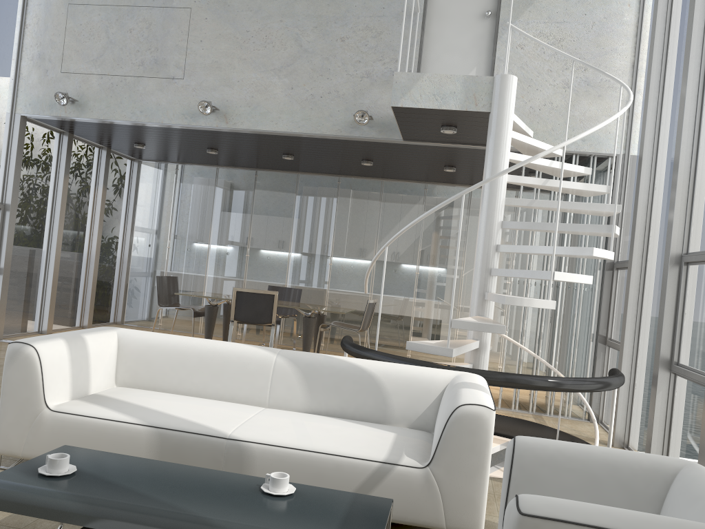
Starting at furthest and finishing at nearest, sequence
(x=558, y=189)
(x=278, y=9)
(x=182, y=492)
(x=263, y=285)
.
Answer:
(x=263, y=285) → (x=278, y=9) → (x=558, y=189) → (x=182, y=492)

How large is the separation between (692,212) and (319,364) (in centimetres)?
281

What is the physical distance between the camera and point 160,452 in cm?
311

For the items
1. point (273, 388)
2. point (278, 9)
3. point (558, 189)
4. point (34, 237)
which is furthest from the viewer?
point (34, 237)

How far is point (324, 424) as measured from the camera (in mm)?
3414

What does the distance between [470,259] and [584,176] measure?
2912mm

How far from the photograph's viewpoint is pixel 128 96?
7006mm

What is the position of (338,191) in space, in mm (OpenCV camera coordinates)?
(-216, -1124, 9360)

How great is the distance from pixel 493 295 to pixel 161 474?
2.90 metres

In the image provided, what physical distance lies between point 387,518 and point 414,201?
286 inches

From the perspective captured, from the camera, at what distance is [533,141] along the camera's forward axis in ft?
17.9

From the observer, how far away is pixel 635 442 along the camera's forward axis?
4988mm

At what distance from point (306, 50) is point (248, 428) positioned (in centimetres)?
472

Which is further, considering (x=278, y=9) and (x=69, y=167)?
(x=69, y=167)

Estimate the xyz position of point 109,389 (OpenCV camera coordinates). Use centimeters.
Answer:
(-149, 77, 375)

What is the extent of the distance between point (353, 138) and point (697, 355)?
3.97 meters

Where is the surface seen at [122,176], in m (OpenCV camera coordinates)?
(-3.66, -1.40, 9.72)

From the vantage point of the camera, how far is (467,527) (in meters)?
2.85

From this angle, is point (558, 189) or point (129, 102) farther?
point (129, 102)

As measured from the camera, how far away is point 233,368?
12.4ft

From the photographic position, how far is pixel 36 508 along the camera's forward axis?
210 cm

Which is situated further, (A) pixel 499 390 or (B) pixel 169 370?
(A) pixel 499 390

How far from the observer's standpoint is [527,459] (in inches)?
87.6
